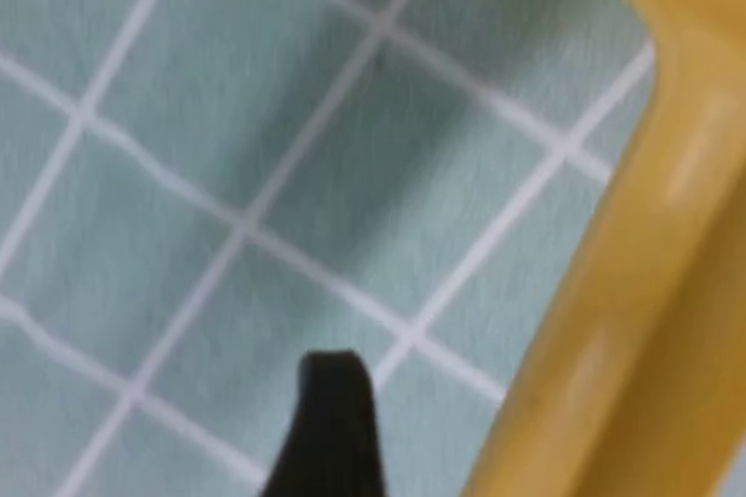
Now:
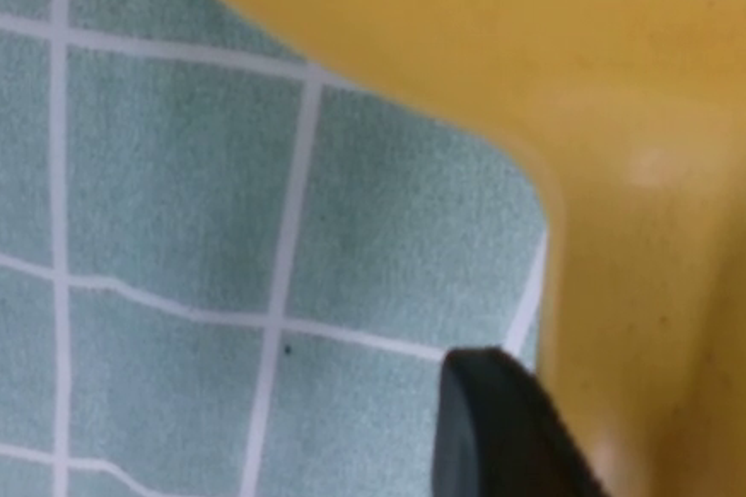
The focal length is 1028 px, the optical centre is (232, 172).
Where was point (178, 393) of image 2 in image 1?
[253, 77]
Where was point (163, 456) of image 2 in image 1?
[202, 142]
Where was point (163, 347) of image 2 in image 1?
[264, 22]
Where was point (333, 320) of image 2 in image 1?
[439, 41]
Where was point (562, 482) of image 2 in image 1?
on the gripper
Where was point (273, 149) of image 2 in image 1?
out of view
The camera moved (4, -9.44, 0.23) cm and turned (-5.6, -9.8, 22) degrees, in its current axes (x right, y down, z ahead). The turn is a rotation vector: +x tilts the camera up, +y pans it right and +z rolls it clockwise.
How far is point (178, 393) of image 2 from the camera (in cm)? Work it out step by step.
In image 1: (253, 77)
Lens distortion: small
Corrected for the turn = (253, 77) rotated by (5.6, 9.8, -22) degrees = (370, -61)
Disparity in y = -61 - 393 = -454 px
Pixels from centre = -61 - 172 = -233 px
Depth = (focal length * move down - pixels from centre * move ahead) / disparity = (1028 * (-9.44) - (-233) * 0.23) / (-454) = (-9704.32 - (-53.59)) / (-454) = -9650.73 / (-454) = 21.3 cm
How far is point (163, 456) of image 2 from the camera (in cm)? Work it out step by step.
In image 1: (202, 142)
Lens distortion: small
Corrected for the turn = (202, 142) rotated by (5.6, 9.8, -22) degrees = (346, 22)
Disparity in y = 22 - 456 = -434 px
Pixels from centre = 22 - 172 = -150 px
Depth = (focal length * move down - pixels from centre * move ahead) / disparity = (1028 * (-9.44) - (-150) * 0.23) / (-434) = (-9704.32 - (-34.5)) / (-434) = -9669.82 / (-434) = 22.3 cm
